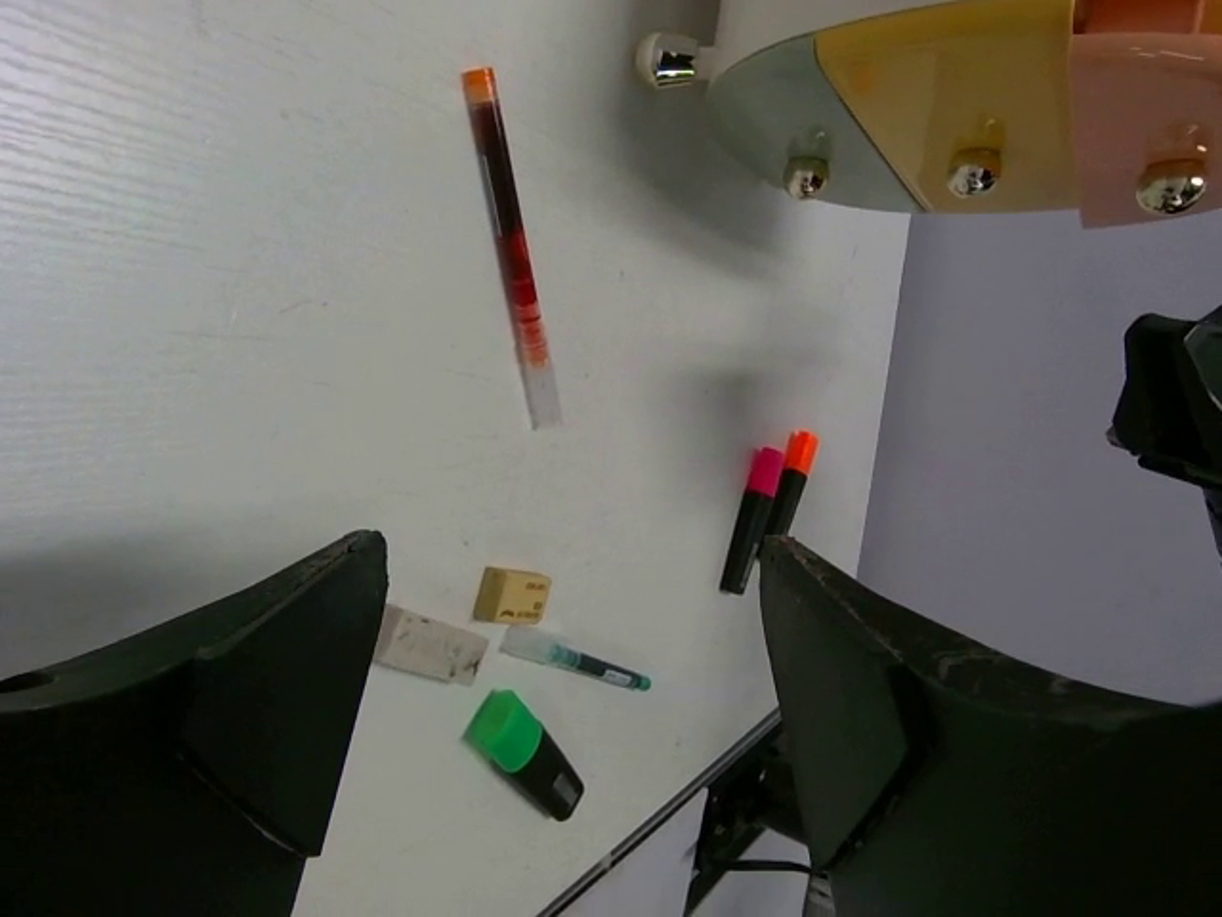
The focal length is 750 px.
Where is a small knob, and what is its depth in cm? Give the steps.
Location: (1173, 186)
Opposite edges: (1172, 161), (1172, 214)
Apparent span = 214 − 161 = 53 px
True span ≈ 2.1 cm
Depth = focal length × true span ÷ apparent span = 750 × 2.1 ÷ 53 = 29.7 cm
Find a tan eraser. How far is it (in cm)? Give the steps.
Location: (510, 597)
Opposite edges: (508, 622), (516, 569)
Apparent span = √((516 − 508)² + (622 − 569)²) = 54 px
True span ≈ 2.3 cm
Depth = focal length × true span ÷ apparent span = 750 × 2.3 ÷ 54 = 31.9 cm
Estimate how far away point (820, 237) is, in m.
0.566
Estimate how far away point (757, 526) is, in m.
0.528
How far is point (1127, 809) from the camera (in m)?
0.050
